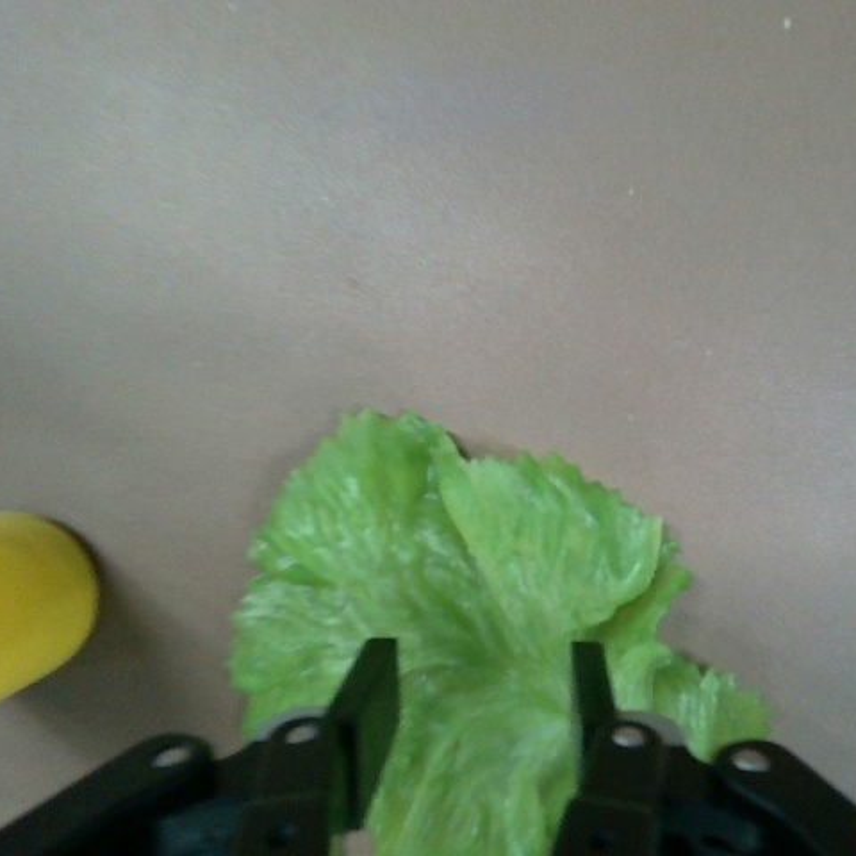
the yellow squeeze bottle seen at 25,575 distance from fingertips: 4.6 inches
finger alignment to the lettuce seen at 489,562: right 0.0 inches; up 1.0 inches
